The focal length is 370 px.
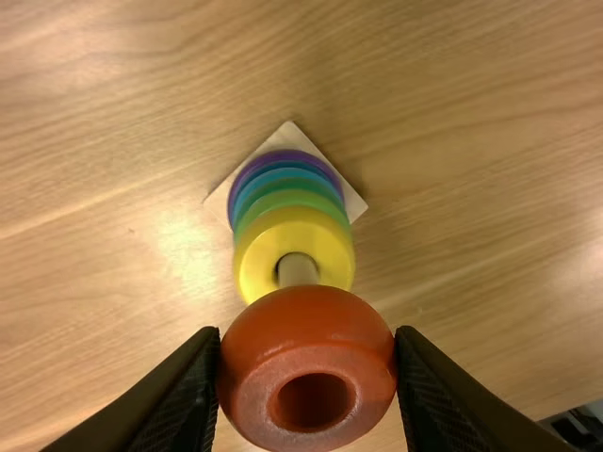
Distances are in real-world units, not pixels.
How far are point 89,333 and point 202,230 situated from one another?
0.415ft

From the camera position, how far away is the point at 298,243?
0.138 meters

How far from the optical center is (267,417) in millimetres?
80

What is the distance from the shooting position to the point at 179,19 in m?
0.236

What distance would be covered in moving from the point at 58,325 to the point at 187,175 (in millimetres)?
160

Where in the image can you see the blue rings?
[285, 174]

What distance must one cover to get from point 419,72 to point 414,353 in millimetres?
233

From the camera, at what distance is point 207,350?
0.262 ft

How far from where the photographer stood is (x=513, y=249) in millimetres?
306

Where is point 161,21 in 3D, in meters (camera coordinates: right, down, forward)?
(-0.092, -0.131, 0.235)

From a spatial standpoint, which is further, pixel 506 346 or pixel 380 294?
pixel 506 346

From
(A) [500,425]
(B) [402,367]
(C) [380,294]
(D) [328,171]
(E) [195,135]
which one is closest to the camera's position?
(A) [500,425]

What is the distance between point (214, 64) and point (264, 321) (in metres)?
0.217

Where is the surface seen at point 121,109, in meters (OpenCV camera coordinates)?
(-0.124, -0.078, 0.248)

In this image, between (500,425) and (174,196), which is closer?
(500,425)

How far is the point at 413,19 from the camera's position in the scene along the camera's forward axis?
0.819ft

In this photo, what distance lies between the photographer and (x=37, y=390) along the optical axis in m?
0.300

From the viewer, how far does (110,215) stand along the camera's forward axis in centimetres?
26.7
